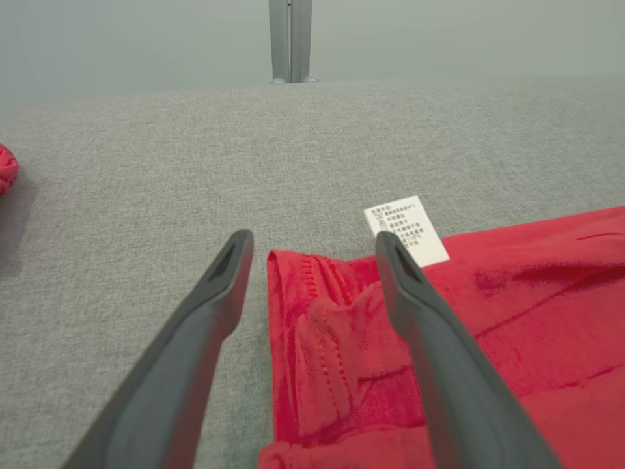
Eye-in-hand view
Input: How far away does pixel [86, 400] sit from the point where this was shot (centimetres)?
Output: It's 11.3 centimetres away.
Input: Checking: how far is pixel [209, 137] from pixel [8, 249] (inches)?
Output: ~5.2 inches
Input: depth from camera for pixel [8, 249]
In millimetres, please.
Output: 154 millimetres.
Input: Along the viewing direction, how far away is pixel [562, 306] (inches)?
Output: Roughly 5.8 inches.
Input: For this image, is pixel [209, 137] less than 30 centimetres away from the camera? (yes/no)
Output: yes
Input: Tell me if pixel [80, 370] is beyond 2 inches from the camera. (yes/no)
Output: yes
